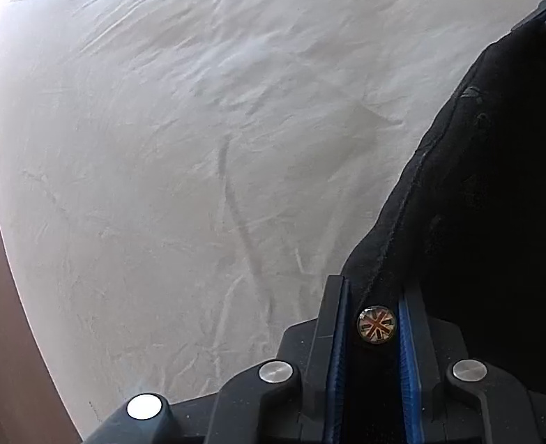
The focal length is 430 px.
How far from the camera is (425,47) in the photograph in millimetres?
298

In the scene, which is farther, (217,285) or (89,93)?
(89,93)

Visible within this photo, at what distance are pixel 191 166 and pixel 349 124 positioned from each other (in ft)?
0.369

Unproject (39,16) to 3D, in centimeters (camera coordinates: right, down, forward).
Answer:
(-36.1, -27.9, 52.0)

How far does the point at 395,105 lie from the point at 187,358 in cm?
20.9

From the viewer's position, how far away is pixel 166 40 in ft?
1.263

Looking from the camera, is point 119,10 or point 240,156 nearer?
point 240,156

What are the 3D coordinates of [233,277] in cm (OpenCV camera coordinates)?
(-2.4, 3.2, 25.4)

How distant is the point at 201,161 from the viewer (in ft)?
0.983

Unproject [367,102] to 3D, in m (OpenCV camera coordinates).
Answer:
(0.063, -0.082, 0.286)

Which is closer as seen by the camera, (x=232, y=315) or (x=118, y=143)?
(x=232, y=315)

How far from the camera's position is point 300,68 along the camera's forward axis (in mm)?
318

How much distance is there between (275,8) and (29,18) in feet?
1.401

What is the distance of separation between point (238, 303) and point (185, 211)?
2.94 inches

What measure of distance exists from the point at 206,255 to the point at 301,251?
60 millimetres

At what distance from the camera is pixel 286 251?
0.252 meters

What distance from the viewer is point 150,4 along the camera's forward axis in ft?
1.412

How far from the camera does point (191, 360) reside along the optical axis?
23.7 centimetres

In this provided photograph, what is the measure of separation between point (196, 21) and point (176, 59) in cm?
5.5

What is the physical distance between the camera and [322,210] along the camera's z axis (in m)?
0.258

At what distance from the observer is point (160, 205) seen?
29.2cm
